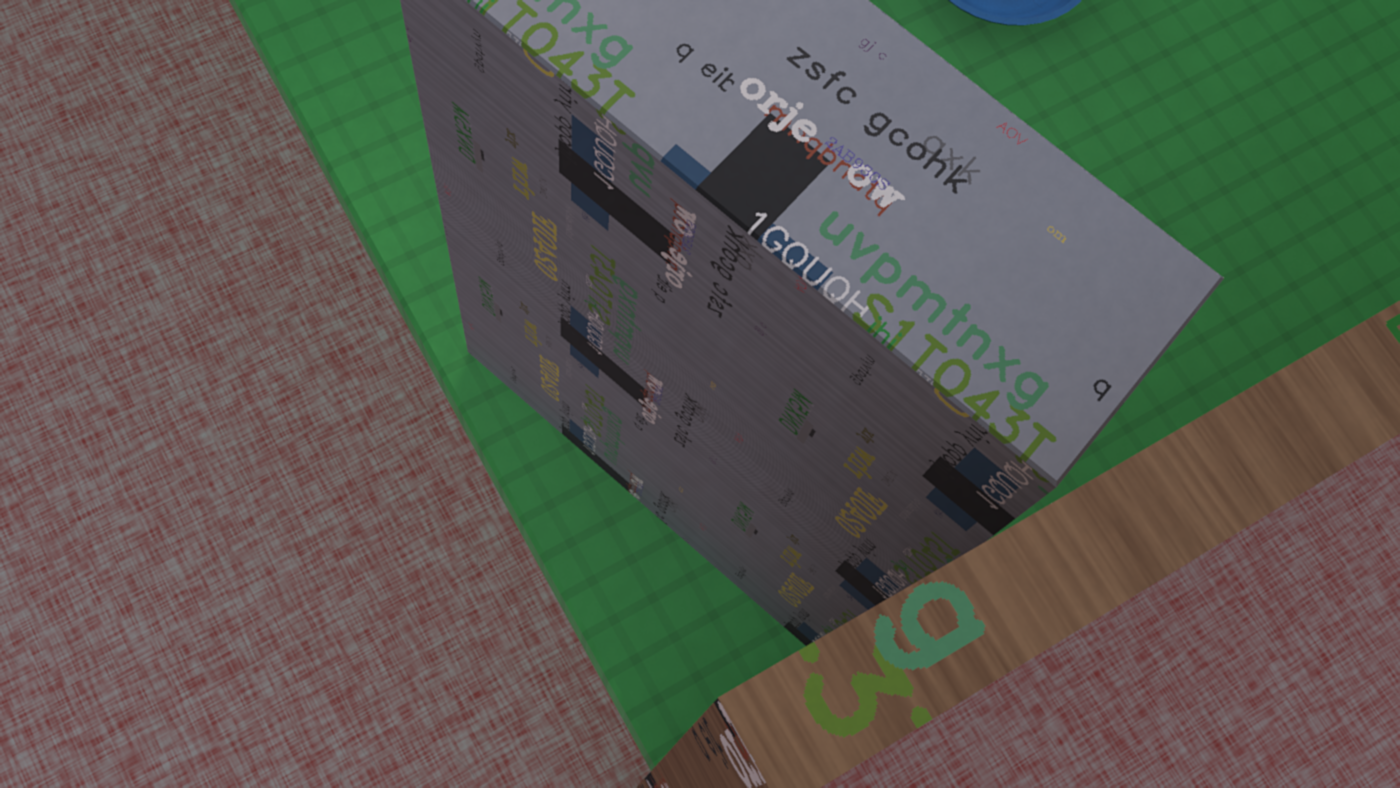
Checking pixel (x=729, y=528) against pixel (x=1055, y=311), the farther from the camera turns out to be pixel (x=729, y=528).
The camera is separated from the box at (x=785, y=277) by 29 centimetres.
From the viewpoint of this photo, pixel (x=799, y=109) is 30 centimetres away.
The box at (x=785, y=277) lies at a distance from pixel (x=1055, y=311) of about 5 centimetres.
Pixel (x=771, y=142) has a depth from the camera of 29 centimetres.
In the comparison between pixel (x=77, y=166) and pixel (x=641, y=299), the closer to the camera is pixel (x=641, y=299).
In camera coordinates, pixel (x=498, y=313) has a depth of 47 centimetres.
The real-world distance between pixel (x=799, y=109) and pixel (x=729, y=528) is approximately 20 centimetres.
